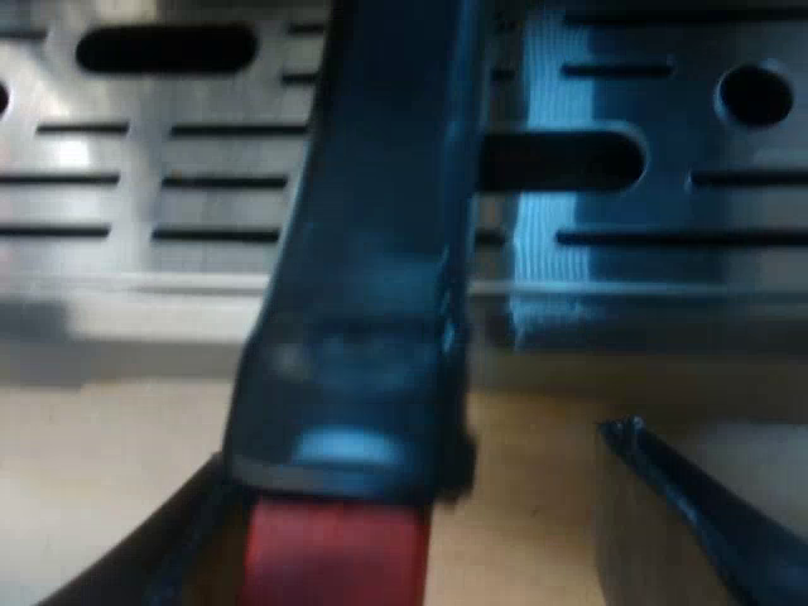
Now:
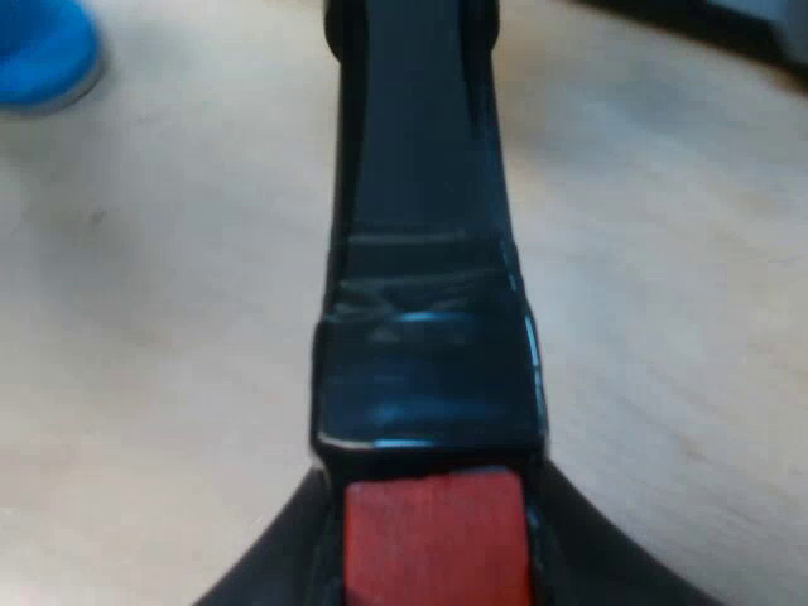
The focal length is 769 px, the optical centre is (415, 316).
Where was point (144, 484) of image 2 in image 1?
out of view
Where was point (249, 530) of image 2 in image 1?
out of view
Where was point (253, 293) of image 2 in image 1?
out of view
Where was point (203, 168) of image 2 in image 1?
out of view
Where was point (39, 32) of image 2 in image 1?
out of view
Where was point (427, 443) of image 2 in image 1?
moved
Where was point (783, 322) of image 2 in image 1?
out of view
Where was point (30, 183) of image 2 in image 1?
out of view
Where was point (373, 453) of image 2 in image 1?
moved
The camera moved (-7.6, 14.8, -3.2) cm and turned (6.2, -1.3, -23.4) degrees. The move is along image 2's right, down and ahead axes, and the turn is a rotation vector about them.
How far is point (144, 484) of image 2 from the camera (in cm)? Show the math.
Match in image 1: out of view, so can't triangulate
Estimated depth ≈ 21.3 cm
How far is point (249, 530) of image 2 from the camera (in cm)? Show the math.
Match in image 1: out of view, so can't triangulate
Estimated depth ≈ 20.8 cm
